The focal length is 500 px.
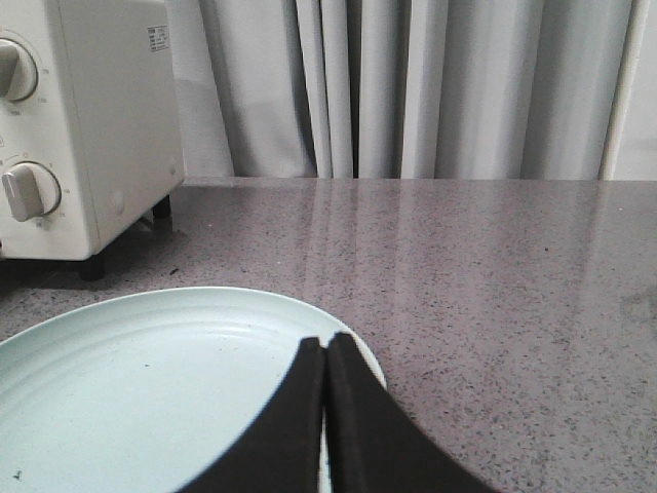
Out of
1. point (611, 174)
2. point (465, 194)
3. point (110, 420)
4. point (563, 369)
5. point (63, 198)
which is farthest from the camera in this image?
point (611, 174)

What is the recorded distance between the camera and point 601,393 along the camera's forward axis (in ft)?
0.869

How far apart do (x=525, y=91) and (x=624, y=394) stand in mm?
480

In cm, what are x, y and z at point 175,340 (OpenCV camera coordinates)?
(-9.4, 6.2, 30.0)

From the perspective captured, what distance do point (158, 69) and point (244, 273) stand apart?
0.206 m

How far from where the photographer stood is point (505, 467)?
21.9 cm

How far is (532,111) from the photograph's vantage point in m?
0.672

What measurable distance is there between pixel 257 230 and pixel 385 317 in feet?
0.648

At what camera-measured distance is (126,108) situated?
0.394 m

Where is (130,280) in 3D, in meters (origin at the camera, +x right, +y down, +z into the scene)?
(-0.153, 0.034, 0.384)

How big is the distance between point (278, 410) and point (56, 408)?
0.216 meters

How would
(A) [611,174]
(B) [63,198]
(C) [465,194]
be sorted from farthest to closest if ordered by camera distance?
(A) [611,174]
(C) [465,194]
(B) [63,198]

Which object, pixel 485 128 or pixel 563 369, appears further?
pixel 485 128

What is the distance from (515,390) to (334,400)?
21.1cm

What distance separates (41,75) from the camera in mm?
307

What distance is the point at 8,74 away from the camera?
29.9cm

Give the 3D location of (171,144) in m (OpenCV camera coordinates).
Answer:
(-0.155, -0.088, 0.488)

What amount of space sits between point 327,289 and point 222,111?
0.394 m

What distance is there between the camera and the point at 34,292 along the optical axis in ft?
1.206

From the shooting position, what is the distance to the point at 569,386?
0.887 feet

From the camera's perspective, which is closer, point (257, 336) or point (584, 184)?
point (257, 336)

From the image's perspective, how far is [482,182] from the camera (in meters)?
0.654

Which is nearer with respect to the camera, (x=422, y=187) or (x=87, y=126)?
(x=87, y=126)
